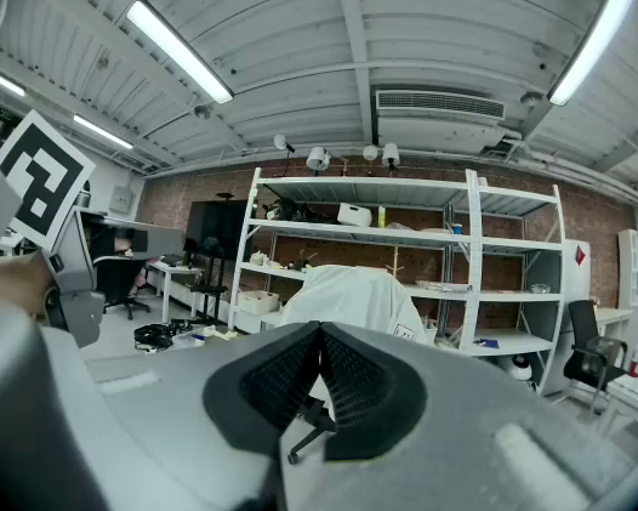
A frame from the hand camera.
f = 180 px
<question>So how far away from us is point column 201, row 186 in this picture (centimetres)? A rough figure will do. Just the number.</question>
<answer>279</answer>
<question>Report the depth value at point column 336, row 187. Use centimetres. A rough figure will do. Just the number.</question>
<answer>162</answer>
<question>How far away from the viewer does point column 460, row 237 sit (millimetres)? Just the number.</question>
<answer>1132</answer>
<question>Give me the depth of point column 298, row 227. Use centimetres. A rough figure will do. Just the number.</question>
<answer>150</answer>
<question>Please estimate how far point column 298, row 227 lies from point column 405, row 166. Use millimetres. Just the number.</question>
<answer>1495</answer>
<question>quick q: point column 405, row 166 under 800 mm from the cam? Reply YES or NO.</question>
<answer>NO.</answer>
